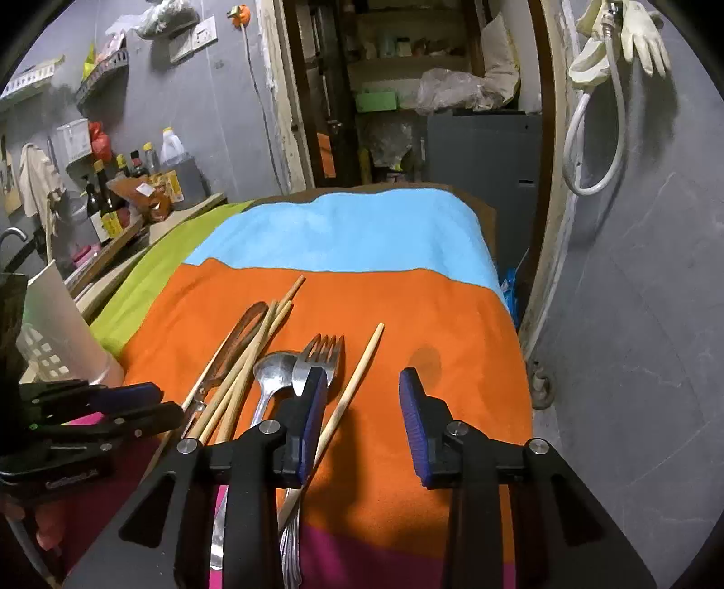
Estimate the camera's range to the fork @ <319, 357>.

Approx. 170 millimeters.

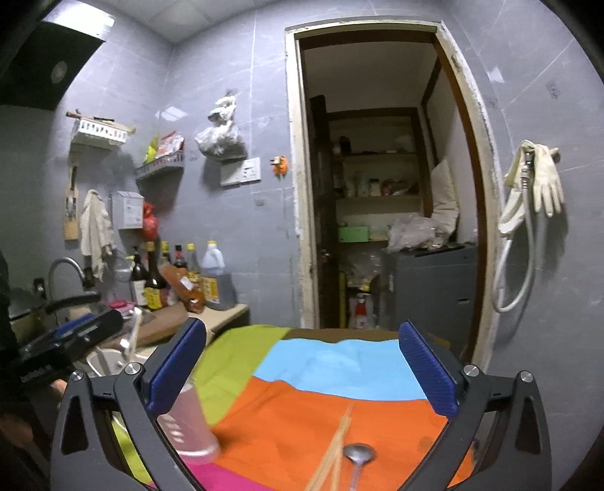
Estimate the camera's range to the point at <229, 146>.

Approx. 749 millimeters.

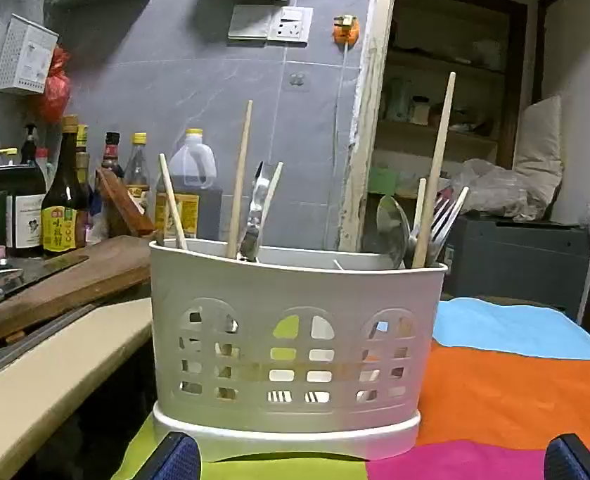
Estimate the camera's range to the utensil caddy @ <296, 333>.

Approx. 235 millimeters.

